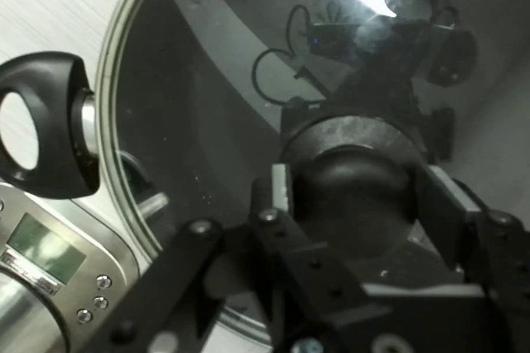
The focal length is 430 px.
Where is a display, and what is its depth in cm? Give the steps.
Pixel: (35, 242)
Endpoints: (15, 227), (75, 271)
Apparent span = √((75 - 15)² + (271 - 227)²) = 74 px
Real span ≈ 6.1 cm
Depth = focal length × real span / apparent span = 430 × 6.1 / 74 = 35.4 cm
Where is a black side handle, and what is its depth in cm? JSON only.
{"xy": [43, 75], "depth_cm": 20.2}
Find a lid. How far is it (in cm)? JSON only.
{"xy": [464, 33], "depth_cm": 18.0}
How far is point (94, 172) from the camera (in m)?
0.231
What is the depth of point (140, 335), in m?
0.082
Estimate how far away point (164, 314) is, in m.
0.087
